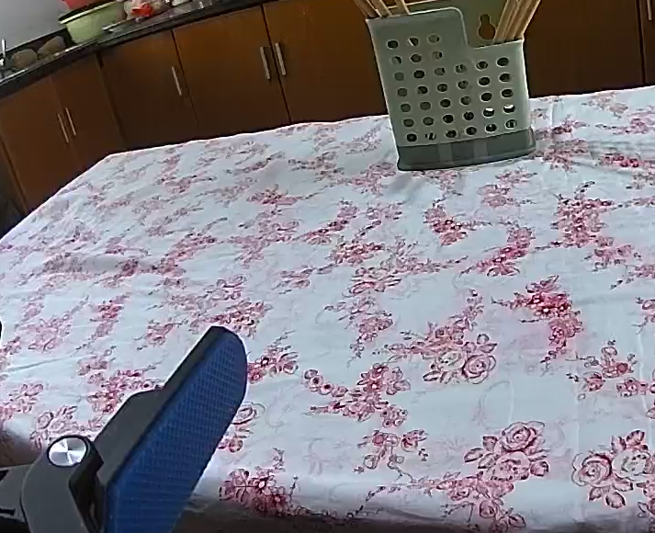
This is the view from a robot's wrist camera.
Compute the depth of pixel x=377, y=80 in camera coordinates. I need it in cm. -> 168.7 cm
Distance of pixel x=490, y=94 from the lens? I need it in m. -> 0.455 m
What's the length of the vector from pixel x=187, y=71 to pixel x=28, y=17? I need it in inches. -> 43.3 in
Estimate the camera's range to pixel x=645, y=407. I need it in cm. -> 22.6 cm
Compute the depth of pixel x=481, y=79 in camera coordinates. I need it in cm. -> 44.9 cm
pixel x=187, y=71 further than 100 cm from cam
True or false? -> true
